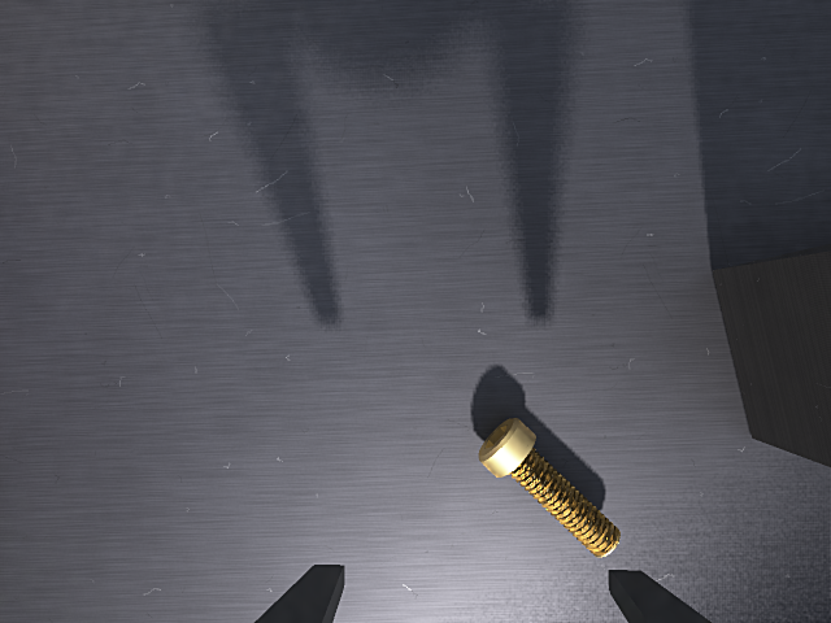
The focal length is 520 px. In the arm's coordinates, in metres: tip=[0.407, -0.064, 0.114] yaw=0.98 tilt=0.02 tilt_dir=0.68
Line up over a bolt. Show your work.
Bolt: at (547, 486)
Where the gripper would land: (460, 498)
Offset right in the picture ≈ 0.026 m
Offset up in the picture ≈ 0.009 m
Picture right, in the arm's axes = (cos(yaw), sin(yaw)) = (cos(0.98), sin(0.98)) = (0.557, 0.830)
Picture up, in the arm's axes = (-sin(yaw), cos(yaw)) = (-0.830, 0.557)
Move = offset right × picture right + offset up × picture up = 0.026 × (0.557, 0.830) + 0.009 × (-0.830, 0.557) = (0.007, 0.027) m
Goal = tip + move = (0.407, -0.064) + (0.007, 0.027) = (0.414, -0.037) m
Length of the move = √(0.007² + 0.027²) = 0.028 m
Lined up before moving (within 0.02 m)? 0.028 ≥ 0.02, so no
